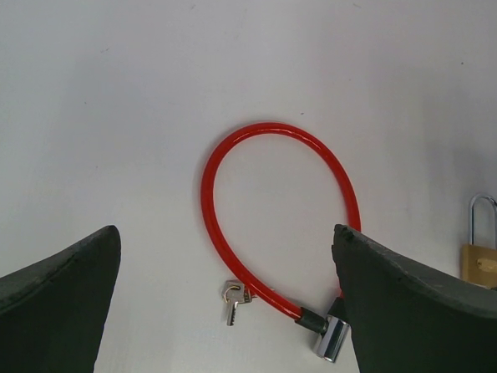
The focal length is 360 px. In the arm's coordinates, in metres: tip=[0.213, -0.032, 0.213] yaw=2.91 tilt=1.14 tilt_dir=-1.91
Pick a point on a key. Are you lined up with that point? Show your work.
Key: pixel (236, 293)
Going straight down, the gripper lands at: (180, 260)
Error right in the picture ≈ 0.054 m
Error up in the picture ≈ -0.032 m
Picture right, in the arm's axes = (cos(yaw), sin(yaw)) = (cos(2.91), sin(2.91)) = (-0.973, 0.230)
Picture up, in the arm's axes = (-sin(yaw), cos(yaw)) = (-0.230, -0.973)
Move = error right · picture right + error up · picture up = 0.054 · (-0.973, 0.230) + (-0.032) · (-0.230, -0.973) = (-0.045, 0.044) m
Target = tip + move = (0.213, -0.032) + (-0.045, 0.044) = (0.168, 0.012) m
Distance to move = √((-0.045)² + 0.044²) = 0.063 m
Lined up (within 0.02 m)? 0.063 ≥ 0.02, so no
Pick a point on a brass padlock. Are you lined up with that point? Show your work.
Brass padlock: pixel (484, 262)
Going straight down, the gripper lands at: (180, 260)
Error right in the picture ≈ 0.346 m
Error up in the picture ≈ -0.002 m
Picture right, in the arm's axes = (cos(yaw), sin(yaw)) = (cos(2.91), sin(2.91)) = (-0.973, 0.230)
Picture up, in the arm's axes = (-sin(yaw), cos(yaw)) = (-0.230, -0.973)
Move = error right · picture right + error up · picture up = 0.346 · (-0.973, 0.230) + (-0.002) · (-0.230, -0.973) = (-0.336, 0.082) m
Target = tip + move = (0.213, -0.032) + (-0.336, 0.082) = (-0.123, 0.050) m
Distance to move = √((-0.336)² + 0.082²) = 0.346 m
Lined up (within 0.02 m)? 0.346 ≥ 0.02, so no
